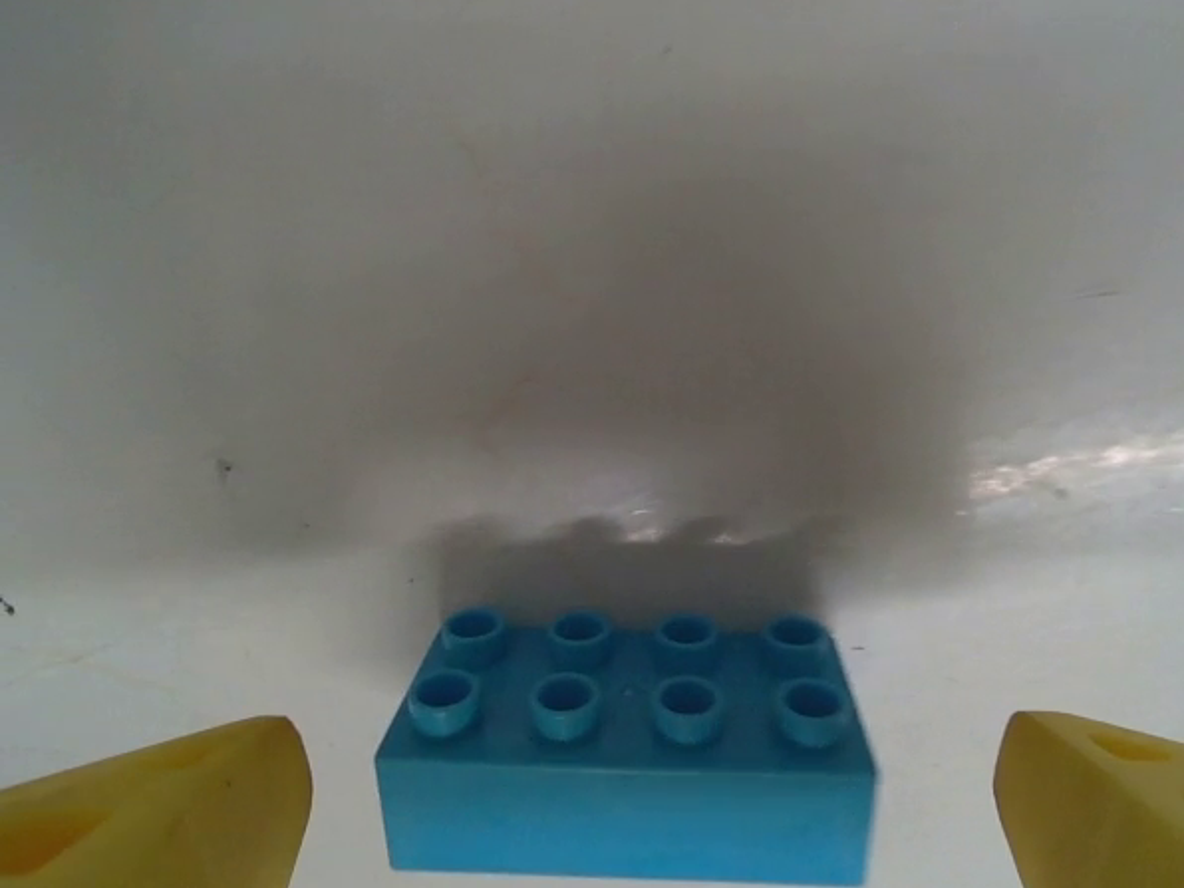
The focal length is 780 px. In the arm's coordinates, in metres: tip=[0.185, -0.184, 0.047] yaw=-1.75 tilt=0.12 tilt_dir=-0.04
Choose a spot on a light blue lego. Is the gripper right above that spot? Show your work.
Light blue lego: pixel (626, 753)
Spot straight below the gripper: (650, 727)
Gap right in the image ≈ -0.003 m
Gap up in the image ≈ -0.003 m
Image right, in the arm's axes = (cos(yaw), sin(yaw)) = (cos(-1.75), sin(-1.75)) = (-0.178, -0.984)
Image up, in the arm's axes = (-sin(yaw), cos(yaw)) = (0.984, -0.178)
Move = gap right * image right + gap up * image up = -0.003 * (-0.178, -0.984) + (-0.003) * (0.984, -0.178) = (-0.002, 0.003) m
New position = tip + move = (0.185, -0.184) + (-0.002, 0.003) = (0.183, -0.181) m
Length of the move = sqrt((-0.002)^2 + 0.003^2) = 0.004 m
Lined up (within 0.02 m)? 0.004 < 0.02, so yes
